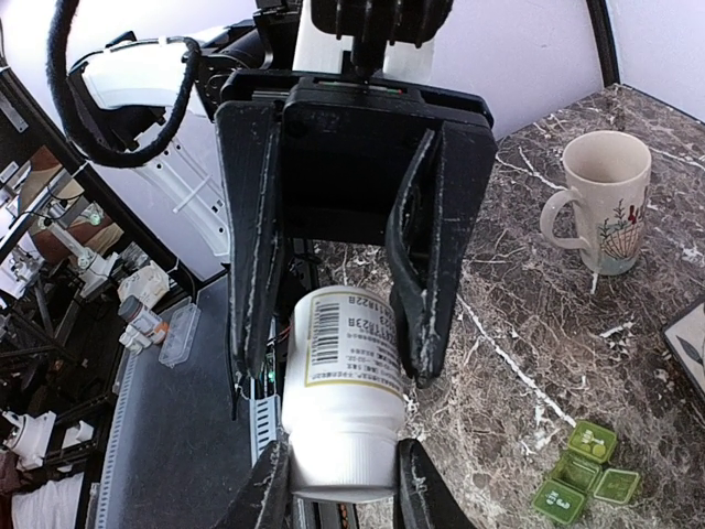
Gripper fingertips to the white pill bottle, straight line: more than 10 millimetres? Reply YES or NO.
YES
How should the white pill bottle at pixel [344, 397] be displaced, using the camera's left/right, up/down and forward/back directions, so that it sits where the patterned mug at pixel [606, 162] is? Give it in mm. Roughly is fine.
right: 275 millimetres, up: 139 millimetres, forward: 231 millimetres
